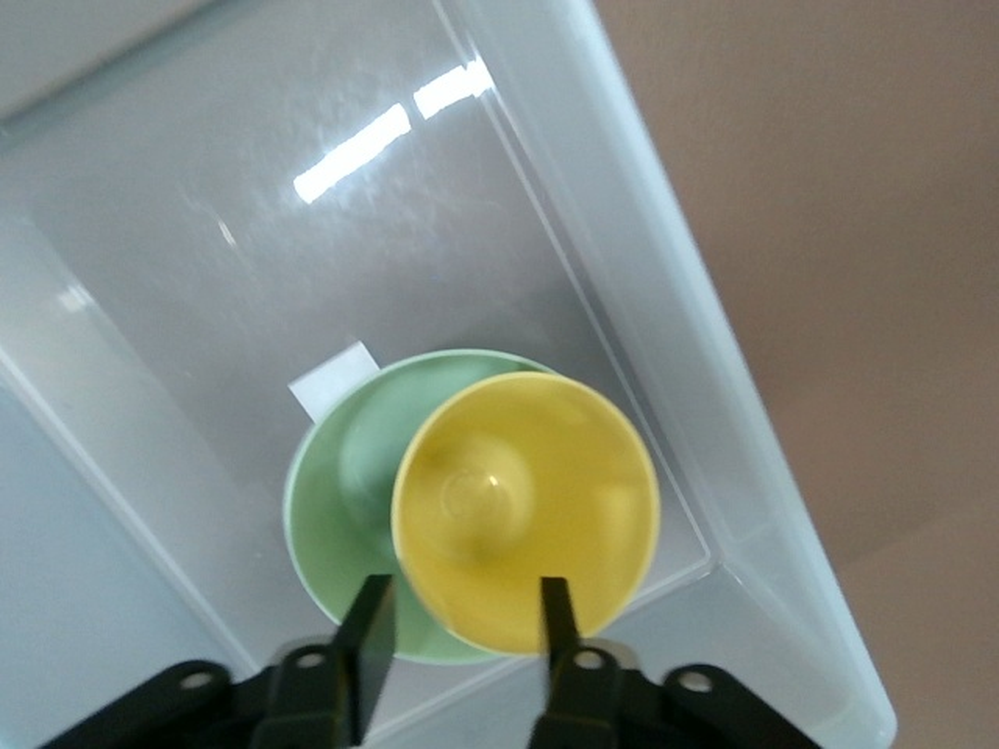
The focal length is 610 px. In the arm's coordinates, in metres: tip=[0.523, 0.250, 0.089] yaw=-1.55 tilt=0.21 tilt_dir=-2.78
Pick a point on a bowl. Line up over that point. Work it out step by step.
Bowl: pixel (336, 500)
Where the gripper would land: (463, 487)
Error right in the picture: about -0.051 m
Error up in the picture: about -0.007 m
Picture right, in the arm's axes = (cos(yaw), sin(yaw)) = (cos(-1.55), sin(-1.55)) = (0.021, -1.000)
Picture up, in the arm's axes = (-sin(yaw), cos(yaw)) = (1.000, 0.021)
Move = error right * picture right + error up * picture up = -0.051 * (0.021, -1.000) + (-0.007) * (1.000, 0.021) = (-0.008, 0.051) m
New position = tip + move = (0.523, 0.250) + (-0.008, 0.051) = (0.515, 0.301) m
Length of the move = sqrt((-0.008)^2 + 0.051^2) = 0.052 m
Lined up before the move (within 0.02 m)? 0.052 >= 0.02, so no
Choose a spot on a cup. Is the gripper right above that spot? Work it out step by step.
Cup: pixel (523, 512)
Where the gripper would land: (463, 487)
Error right in the picture: about 0.023 m
Error up in the picture: about -0.009 m
Picture right, in the arm's axes = (cos(yaw), sin(yaw)) = (cos(-1.55), sin(-1.55)) = (0.021, -1.000)
Picture up, in the arm's axes = (-sin(yaw), cos(yaw)) = (1.000, 0.021)
Move = error right * picture right + error up * picture up = 0.023 * (0.021, -1.000) + (-0.009) * (1.000, 0.021) = (-0.009, -0.023) m
New position = tip + move = (0.523, 0.250) + (-0.009, -0.023) = (0.514, 0.227) m
Length of the move = sqrt((-0.009)^2 + (-0.023)^2) = 0.025 m
Lined up (within 0.02 m)? 0.025 >= 0.02, so no
